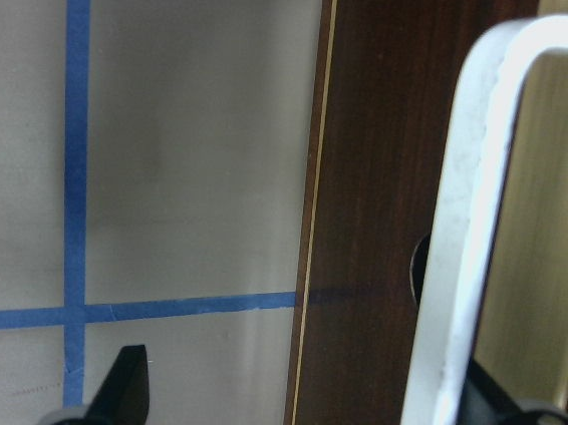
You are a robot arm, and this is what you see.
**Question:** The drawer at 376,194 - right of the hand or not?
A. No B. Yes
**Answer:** B

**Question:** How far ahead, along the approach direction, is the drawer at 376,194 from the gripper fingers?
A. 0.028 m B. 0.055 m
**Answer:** B

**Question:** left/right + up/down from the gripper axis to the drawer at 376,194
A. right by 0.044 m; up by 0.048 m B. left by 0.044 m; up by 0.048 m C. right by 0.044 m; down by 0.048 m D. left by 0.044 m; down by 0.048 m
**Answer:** A

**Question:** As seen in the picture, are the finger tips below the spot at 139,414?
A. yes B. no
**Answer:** B

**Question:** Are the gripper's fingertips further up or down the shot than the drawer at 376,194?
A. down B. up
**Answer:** A

